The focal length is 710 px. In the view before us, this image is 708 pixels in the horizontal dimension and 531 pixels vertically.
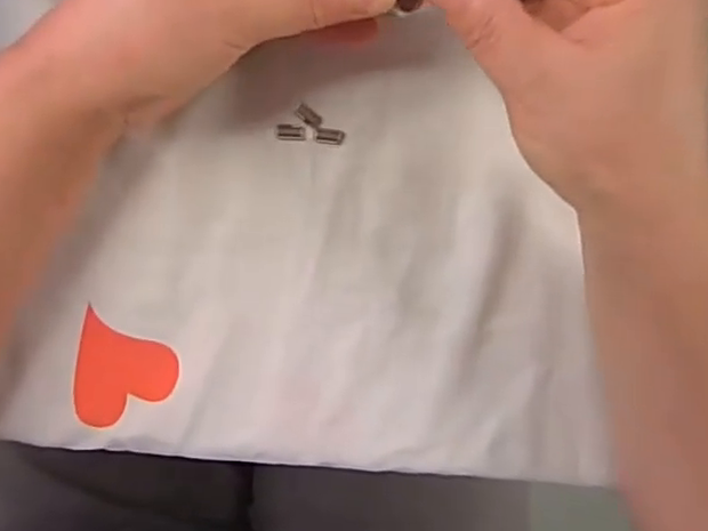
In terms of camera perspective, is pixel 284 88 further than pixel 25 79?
Yes

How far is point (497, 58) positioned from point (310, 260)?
112mm

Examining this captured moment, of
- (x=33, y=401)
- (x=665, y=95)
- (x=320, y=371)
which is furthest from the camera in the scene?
(x=320, y=371)

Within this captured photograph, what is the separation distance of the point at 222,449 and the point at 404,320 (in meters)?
0.095

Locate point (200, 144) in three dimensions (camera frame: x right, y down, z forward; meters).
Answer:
(-0.062, -0.049, 0.278)

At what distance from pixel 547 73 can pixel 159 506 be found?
1.183ft

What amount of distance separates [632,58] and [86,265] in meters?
0.202

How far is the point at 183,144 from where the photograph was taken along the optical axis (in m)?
0.275

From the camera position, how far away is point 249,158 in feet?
0.941

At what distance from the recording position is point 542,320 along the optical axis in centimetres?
33.1

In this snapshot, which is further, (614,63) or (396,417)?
(396,417)

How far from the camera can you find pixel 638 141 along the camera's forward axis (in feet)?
0.758

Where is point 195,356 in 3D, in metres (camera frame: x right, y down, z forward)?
(-0.066, 0.038, 0.289)

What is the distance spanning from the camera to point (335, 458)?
12.25 inches

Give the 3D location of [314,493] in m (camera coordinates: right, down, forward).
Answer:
(-0.030, 0.157, 0.501)

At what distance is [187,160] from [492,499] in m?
0.335

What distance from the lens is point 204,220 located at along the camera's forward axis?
28.5cm

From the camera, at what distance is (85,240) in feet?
0.883

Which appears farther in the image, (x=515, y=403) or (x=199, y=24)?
(x=515, y=403)

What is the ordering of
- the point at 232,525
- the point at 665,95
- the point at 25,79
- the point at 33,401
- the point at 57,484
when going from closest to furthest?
the point at 25,79 → the point at 665,95 → the point at 33,401 → the point at 57,484 → the point at 232,525

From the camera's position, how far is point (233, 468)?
0.498m

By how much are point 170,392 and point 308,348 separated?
0.060m

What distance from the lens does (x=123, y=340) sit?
0.280 metres
